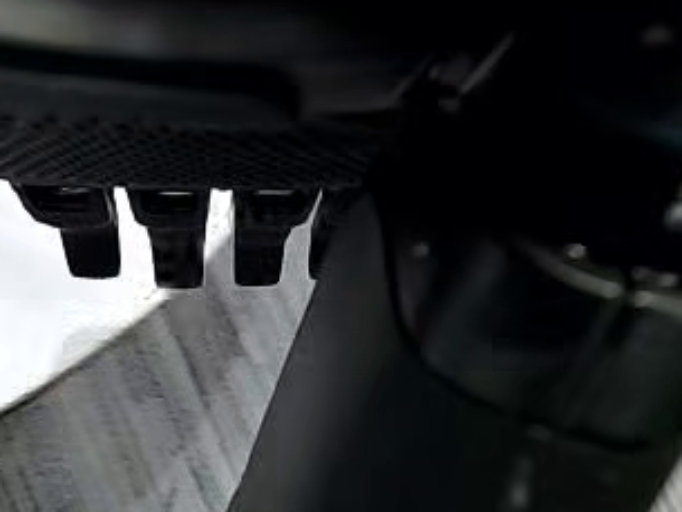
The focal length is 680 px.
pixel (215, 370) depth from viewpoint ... 73.0 cm
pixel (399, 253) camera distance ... 5.2 cm
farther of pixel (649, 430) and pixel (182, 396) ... pixel (182, 396)
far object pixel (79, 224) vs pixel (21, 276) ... pixel (21, 276)
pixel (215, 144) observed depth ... 7.1 cm
